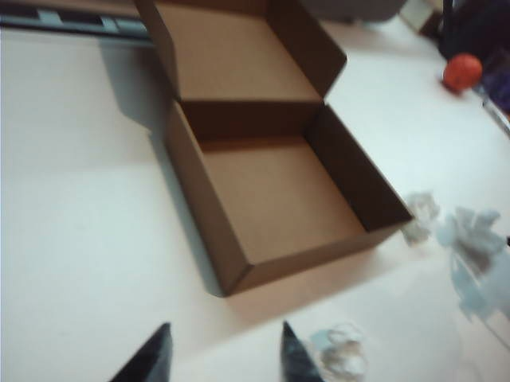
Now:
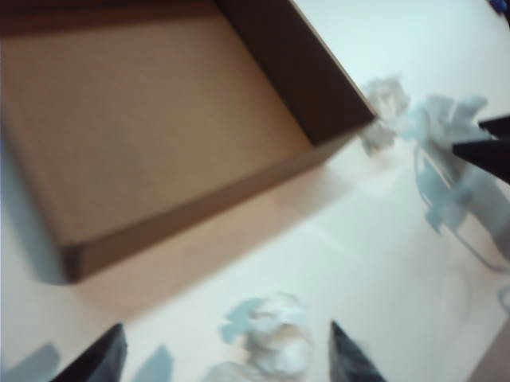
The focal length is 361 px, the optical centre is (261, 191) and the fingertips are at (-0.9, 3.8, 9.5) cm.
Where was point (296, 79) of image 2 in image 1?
[356, 187]
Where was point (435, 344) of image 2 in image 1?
out of view
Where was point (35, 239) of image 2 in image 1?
[206, 267]
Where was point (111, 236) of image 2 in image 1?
[264, 264]
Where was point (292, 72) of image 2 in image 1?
[353, 182]
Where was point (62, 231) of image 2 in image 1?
[246, 255]
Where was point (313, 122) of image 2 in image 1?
[367, 217]
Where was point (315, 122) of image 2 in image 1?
[368, 217]
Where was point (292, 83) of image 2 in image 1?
[353, 189]
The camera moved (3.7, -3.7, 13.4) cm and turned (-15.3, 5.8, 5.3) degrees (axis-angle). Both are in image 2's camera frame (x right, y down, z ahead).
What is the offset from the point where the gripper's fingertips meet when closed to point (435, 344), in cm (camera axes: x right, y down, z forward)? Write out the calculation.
Match in image 1: out of view, so can't triangulate
Estimated depth ≈ 26.7 cm
Right of the camera = (x − centre x) × depth ÷ focal length = (435 − 261) × 26.7 ÷ 361 = 12.9 cm
Down from the camera = (y − centre y) × depth ÷ focal length = (344 − 191) × 26.7 ÷ 361 = 11.3 cm
From the fingertips = (right, down, depth) − fingertips = (12.9, 11.3, 26.7) − (-0.9, 3.8, 9.5) = (13.8, 7.5, 17.2) cm
Between the fingers? no
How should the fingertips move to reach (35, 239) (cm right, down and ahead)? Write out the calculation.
Match in image 1: (206, 267)
Lens distortion: small
With the camera's turn undone = (206, 267) rotated by (15.3, -5.8, -5.3) degrees = (172, 176)
Shift in x = 172 − 35 = 137 px
Pixels from centre = 172 − 261 = -89 px
Depth = (focal length × move right − pixels from centre × move ahead) ÷ shift = (361 × 3.7 − (-89) × 13.4) ÷ 137 = (1335.7 − (-1192.6)) ÷ 137 = 2528.3 ÷ 137 = 18.5 cm
Right of the camera = (x − centre x) × depth ÷ focal length = (35 − 261) × 18.5 ÷ 361 = -11.6 cm
Down from the camera = (y − centre y) × depth ÷ focal length = (239 − 191) × 18.5 ÷ 361 = 2.5 cm
From the fingertips = (right, down, depth) − fingertips = (-11.6, 2.5, 18.5) − (-0.9, 3.8, 9.5) = (-10.7, -1.3, 9.0) cm
Between the fingers? no
